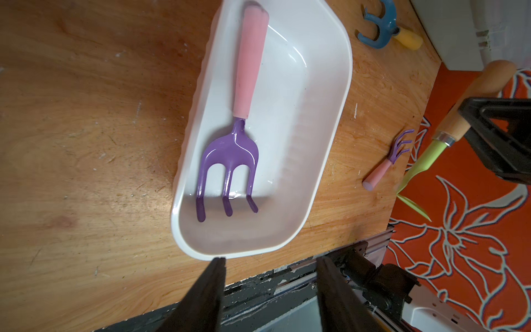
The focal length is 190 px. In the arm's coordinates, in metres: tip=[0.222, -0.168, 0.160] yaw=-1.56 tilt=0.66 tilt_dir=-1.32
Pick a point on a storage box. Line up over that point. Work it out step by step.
Storage box: at (315, 121)
Going straight down, the gripper lands at: (190, 176)
Offset right in the image ≈ 0.154 m
Offset up in the image ≈ 0.046 m
Image right, in the arm's axes = (cos(yaw), sin(yaw)) = (cos(-1.56), sin(-1.56)) = (0.011, -1.000)
Image up, in the arm's axes = (-sin(yaw), cos(yaw)) = (1.000, 0.011)
Move = offset right × image right + offset up × image up = 0.154 × (0.011, -1.000) + 0.046 × (1.000, 0.011) = (0.048, -0.153) m
New position = tip + move = (0.222, -0.168) + (0.048, -0.153) = (0.270, -0.321) m
Length of the move = √(0.048² + (-0.153)²) = 0.160 m
Lined up to begin with (within 0.02 m)? 0.160 ≥ 0.02, so no
